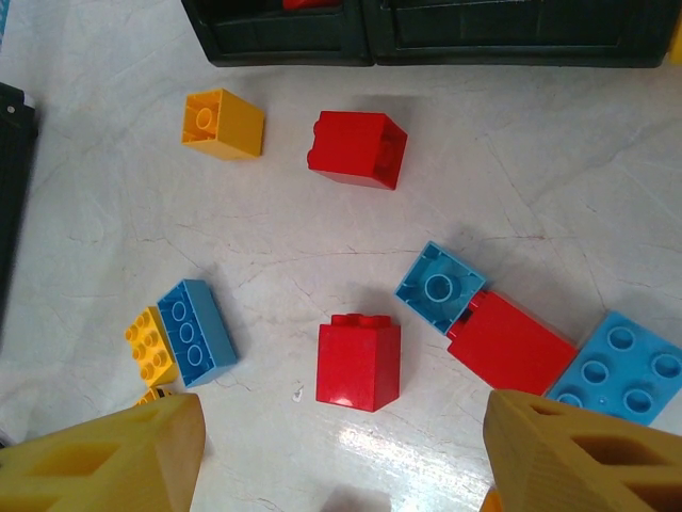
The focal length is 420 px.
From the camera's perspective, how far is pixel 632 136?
0.177 metres

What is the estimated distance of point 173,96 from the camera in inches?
13.11

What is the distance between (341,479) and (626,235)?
0.188 metres

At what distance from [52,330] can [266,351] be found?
0.260 m

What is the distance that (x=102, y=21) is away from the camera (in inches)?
15.53

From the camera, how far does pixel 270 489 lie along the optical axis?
0.256 metres

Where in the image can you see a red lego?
(358,362)

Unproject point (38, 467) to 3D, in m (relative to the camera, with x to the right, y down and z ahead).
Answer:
(-0.045, 0.032, 0.063)

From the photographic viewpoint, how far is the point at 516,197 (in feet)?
0.651

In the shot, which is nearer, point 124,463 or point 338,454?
point 124,463

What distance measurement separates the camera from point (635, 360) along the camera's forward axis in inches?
6.10

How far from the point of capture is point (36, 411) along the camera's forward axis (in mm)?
397

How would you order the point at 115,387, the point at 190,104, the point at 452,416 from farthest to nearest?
1. the point at 115,387
2. the point at 190,104
3. the point at 452,416

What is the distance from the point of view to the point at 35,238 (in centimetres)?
42.5

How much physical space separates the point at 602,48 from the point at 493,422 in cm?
15.0

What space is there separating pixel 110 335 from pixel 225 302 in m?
0.134

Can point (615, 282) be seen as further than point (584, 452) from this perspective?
Yes

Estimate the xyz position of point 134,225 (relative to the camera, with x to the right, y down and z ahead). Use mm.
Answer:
(-166, -26, 344)
